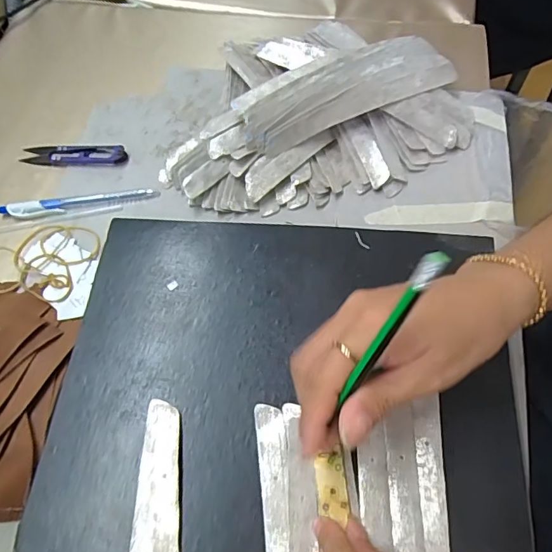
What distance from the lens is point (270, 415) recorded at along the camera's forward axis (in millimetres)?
310

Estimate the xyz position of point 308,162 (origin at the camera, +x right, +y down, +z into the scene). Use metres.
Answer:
(0.029, -0.099, 0.414)

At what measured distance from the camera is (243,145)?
0.408 metres

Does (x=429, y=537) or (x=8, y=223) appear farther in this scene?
(x=8, y=223)

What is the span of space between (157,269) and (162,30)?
0.313 m

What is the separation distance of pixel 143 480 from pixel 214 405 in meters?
0.062

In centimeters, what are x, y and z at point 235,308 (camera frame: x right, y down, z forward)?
(-3.0, 2.4, 34.7)

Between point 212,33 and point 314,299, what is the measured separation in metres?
0.340

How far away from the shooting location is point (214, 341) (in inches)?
13.24

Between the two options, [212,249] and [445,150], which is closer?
[212,249]

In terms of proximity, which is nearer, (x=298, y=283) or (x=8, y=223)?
(x=298, y=283)

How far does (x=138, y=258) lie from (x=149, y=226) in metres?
0.031

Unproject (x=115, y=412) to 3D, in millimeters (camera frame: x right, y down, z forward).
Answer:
(-108, 91, 315)

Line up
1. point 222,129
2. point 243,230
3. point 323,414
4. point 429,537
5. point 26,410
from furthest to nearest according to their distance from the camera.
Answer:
1. point 222,129
2. point 243,230
3. point 26,410
4. point 429,537
5. point 323,414

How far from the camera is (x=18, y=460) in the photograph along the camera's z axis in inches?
11.87

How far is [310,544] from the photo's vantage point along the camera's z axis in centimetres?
27.6

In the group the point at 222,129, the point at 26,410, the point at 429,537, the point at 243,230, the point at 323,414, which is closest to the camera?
the point at 323,414

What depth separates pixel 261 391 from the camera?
1.052 feet

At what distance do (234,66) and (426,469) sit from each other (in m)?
0.385

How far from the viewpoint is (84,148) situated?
0.438m

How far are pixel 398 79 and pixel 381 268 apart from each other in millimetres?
180

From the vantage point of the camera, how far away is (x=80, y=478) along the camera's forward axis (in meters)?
0.296

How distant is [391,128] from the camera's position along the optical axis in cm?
43.0
